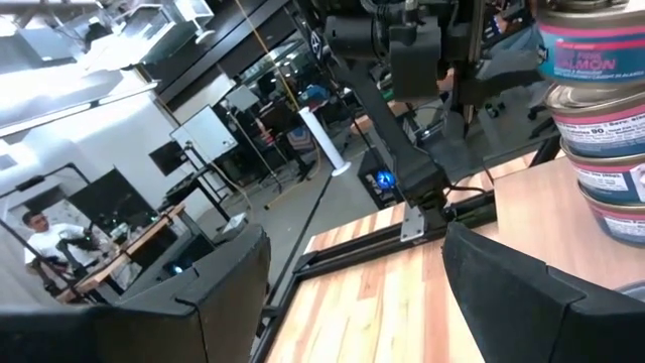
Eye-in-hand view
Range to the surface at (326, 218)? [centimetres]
328.1 centimetres
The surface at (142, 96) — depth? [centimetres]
523.3 centimetres
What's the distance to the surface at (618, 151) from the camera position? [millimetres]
211 millimetres
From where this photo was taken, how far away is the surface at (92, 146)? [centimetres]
435.1 centimetres
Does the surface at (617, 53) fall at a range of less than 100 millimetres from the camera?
no
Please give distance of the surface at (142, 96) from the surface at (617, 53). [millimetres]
6090 millimetres
